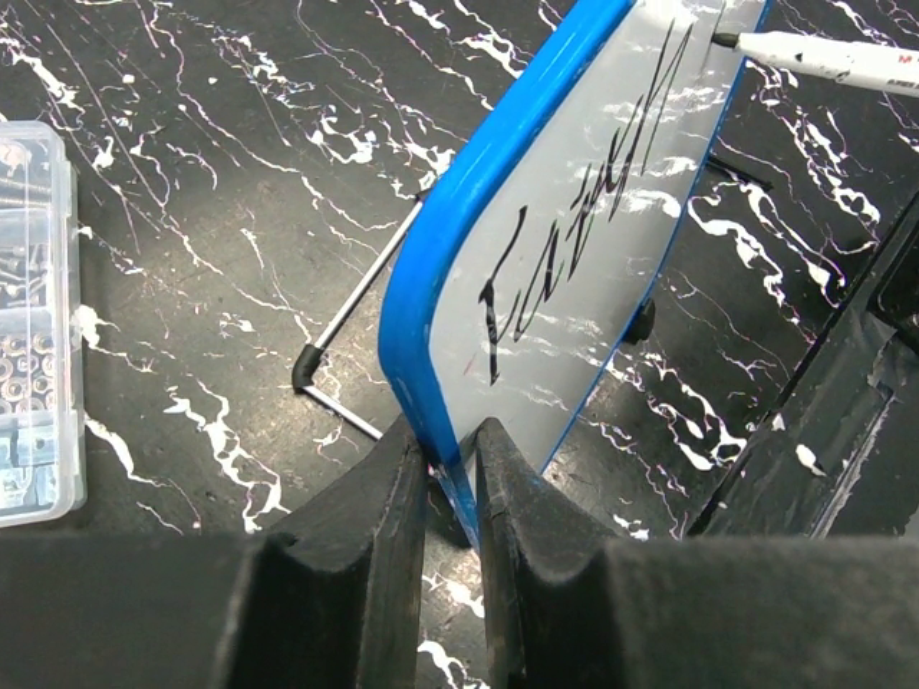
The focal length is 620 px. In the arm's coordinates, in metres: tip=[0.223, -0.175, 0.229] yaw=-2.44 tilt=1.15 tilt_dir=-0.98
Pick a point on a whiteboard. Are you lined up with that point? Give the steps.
Whiteboard: at (540, 237)
Spot straight below the gripper: (449, 424)
Error right in the picture ≈ 0.005 m
Error up in the picture ≈ 0.026 m
Picture right, in the arm's axes = (cos(yaw), sin(yaw)) = (cos(-2.44), sin(-2.44)) = (-0.764, -0.645)
Picture up, in the arm's axes = (-sin(yaw), cos(yaw)) = (0.645, -0.764)
Move = error right * picture right + error up * picture up = 0.005 * (-0.764, -0.645) + 0.026 * (0.645, -0.764) = (0.013, -0.023) m
New position = tip + move = (0.223, -0.175) + (0.013, -0.023) = (0.236, -0.198) m
Distance to move = sqrt(0.013^2 + (-0.023)^2) = 0.026 m
Lined up (within 0.02 m)? 0.026 >= 0.02, so no
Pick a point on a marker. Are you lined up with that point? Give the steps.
Marker: at (866, 65)
Spot straight below the gripper: (449, 424)
Error right in the picture ≈ 0.103 m
Error up in the picture ≈ 0.092 m
Picture right, in the arm's axes = (cos(yaw), sin(yaw)) = (cos(-2.44), sin(-2.44)) = (-0.764, -0.645)
Picture up, in the arm's axes = (-sin(yaw), cos(yaw)) = (0.645, -0.764)
Move = error right * picture right + error up * picture up = 0.103 * (-0.764, -0.645) + 0.092 * (0.645, -0.764) = (-0.019, -0.137) m
New position = tip + move = (0.223, -0.175) + (-0.019, -0.137) = (0.204, -0.312) m
Distance to move = sqrt((-0.019)^2 + (-0.137)^2) = 0.138 m
Lined up (within 0.02 m)? 0.138 >= 0.02, so no
